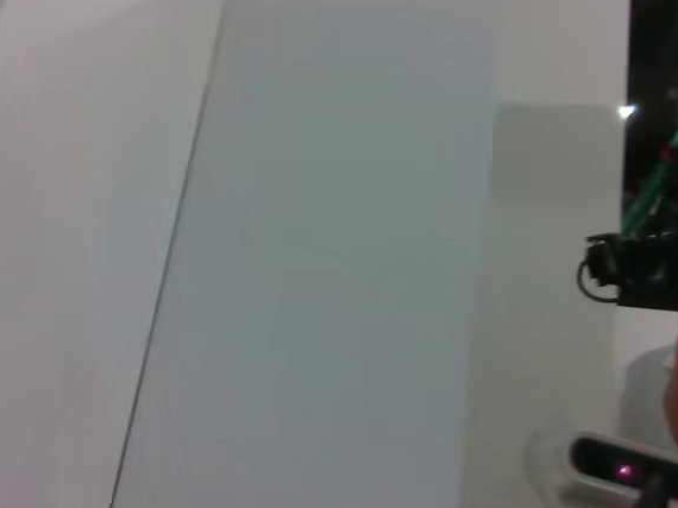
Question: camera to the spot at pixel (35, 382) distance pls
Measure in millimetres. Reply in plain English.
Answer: The distance from the camera to the spot at pixel (35, 382) is 633 millimeters.

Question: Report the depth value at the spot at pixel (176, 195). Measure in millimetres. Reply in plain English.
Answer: The distance between the lens and the spot at pixel (176, 195) is 882 millimeters.

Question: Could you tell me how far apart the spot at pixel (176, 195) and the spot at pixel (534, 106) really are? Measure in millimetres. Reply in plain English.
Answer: Taking depth into account, the spot at pixel (176, 195) and the spot at pixel (534, 106) are 1291 millimeters apart.

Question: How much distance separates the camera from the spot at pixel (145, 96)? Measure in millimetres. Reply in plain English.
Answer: The distance between the lens and the spot at pixel (145, 96) is 786 millimeters.

